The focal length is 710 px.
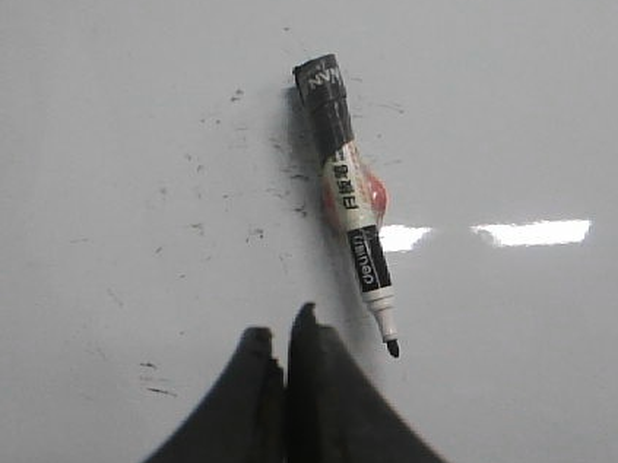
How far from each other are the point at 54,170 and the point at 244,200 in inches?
3.71

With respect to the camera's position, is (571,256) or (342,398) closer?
(342,398)

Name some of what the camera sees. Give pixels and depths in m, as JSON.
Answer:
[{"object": "marker", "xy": [349, 225], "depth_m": 0.320}, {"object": "whiteboard", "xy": [2, 116], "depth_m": 0.350}]

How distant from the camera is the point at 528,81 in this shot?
0.35 m

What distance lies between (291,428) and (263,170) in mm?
241

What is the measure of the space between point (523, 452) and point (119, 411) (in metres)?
0.19

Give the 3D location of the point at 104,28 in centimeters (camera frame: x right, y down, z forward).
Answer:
(-10.1, -10.1, 35.1)

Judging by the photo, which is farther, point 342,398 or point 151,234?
point 151,234

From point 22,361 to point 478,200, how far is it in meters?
0.23

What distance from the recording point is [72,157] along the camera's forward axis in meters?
0.35

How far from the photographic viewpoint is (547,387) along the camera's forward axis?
0.34 metres

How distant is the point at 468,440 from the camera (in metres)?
0.34

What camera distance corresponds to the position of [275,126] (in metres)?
0.35

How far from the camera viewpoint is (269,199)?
34.6 centimetres

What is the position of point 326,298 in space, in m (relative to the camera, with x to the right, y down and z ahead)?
(0.008, 0.032, 0.345)

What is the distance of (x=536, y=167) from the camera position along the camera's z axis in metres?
0.35

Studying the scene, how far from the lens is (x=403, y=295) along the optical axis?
346 millimetres

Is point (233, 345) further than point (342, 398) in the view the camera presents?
Yes
